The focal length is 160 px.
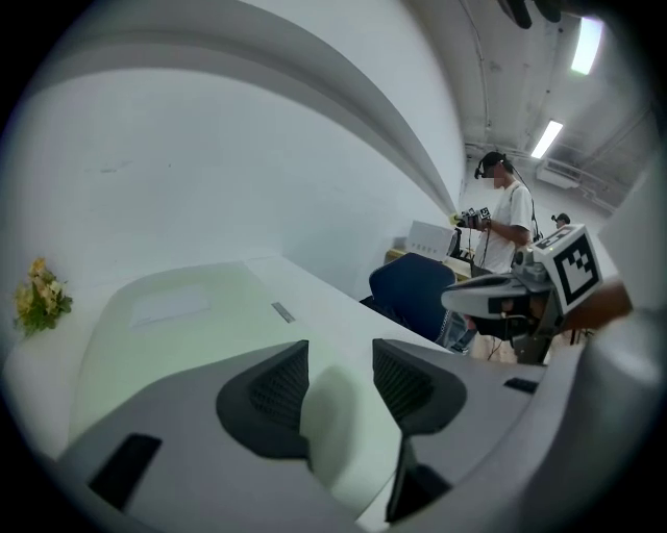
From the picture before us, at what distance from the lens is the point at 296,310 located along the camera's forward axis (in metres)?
0.29

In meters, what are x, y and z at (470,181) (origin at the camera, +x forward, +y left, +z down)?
(2.981, -3.402, -2.158)

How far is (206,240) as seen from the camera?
0.37m

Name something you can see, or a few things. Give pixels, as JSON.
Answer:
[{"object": "folder", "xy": [170, 305]}]

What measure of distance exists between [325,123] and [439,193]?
6.462 feet

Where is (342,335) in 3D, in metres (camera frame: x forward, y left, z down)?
(0.249, -0.010, 0.116)

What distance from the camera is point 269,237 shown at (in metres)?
0.51

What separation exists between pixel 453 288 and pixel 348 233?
2.151ft

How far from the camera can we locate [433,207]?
1790 mm

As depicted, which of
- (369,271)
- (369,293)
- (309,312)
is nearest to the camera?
(309,312)

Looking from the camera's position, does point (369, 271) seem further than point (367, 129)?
Yes

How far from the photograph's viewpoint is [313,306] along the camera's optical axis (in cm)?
31.0

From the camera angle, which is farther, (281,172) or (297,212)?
(297,212)

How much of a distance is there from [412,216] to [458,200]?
7.667ft

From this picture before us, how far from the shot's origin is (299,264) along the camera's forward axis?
2.101 ft

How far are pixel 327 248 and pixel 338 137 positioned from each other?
0.49 meters

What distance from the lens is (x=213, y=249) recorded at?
1.277 feet

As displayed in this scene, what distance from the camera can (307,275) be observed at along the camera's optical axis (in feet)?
1.45
